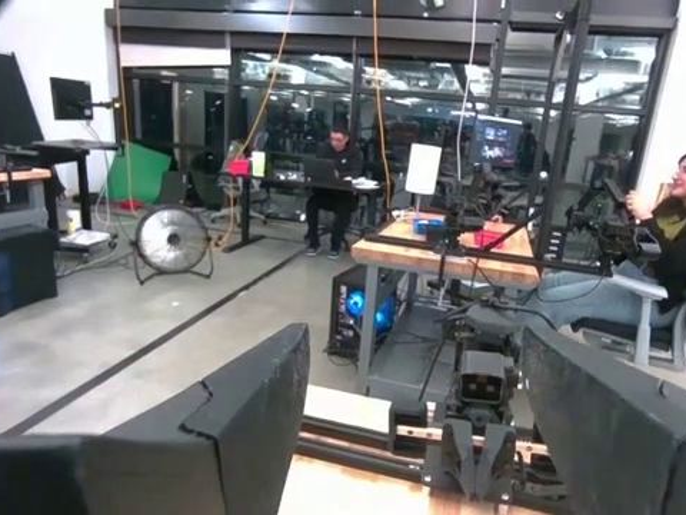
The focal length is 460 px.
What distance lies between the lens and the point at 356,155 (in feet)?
14.079

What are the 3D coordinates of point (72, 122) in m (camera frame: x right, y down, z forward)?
(-2.275, -1.139, 4.055)

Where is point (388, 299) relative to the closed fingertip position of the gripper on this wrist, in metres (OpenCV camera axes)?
(0.233, 0.212, 2.427)

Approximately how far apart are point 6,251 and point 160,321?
39.88 inches

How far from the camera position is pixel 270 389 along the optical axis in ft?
0.254

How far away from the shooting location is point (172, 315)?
3.231 meters

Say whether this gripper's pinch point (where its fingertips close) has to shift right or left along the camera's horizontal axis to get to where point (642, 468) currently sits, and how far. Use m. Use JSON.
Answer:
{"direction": "right", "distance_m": 0.025}

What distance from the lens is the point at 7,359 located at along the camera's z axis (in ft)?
8.396

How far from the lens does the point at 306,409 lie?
820 millimetres

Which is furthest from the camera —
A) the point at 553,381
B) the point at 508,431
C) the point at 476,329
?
the point at 476,329

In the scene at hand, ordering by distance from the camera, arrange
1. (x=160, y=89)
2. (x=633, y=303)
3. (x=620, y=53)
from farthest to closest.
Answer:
(x=160, y=89), (x=620, y=53), (x=633, y=303)

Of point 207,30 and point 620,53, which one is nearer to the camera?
point 620,53

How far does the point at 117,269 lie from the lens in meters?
4.045

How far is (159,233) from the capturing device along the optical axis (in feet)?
12.423

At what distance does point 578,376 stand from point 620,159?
5132 mm

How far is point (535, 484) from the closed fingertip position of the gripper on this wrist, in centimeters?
65.4

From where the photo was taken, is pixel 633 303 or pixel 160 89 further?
pixel 160 89

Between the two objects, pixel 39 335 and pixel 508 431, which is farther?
pixel 39 335

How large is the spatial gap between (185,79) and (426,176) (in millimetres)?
3917

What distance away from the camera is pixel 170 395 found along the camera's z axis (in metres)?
2.330

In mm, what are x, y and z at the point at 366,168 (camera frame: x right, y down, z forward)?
(236, -863, 4486)

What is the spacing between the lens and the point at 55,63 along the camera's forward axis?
467.2 centimetres

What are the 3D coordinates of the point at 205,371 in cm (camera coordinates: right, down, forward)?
(-74.7, 62.1, 257.4)

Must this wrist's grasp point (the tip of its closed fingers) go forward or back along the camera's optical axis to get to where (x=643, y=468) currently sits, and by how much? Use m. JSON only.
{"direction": "back", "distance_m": 0.046}

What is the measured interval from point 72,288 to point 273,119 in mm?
2629

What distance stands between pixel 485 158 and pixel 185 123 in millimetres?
3648

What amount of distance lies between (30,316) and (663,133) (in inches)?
208.11
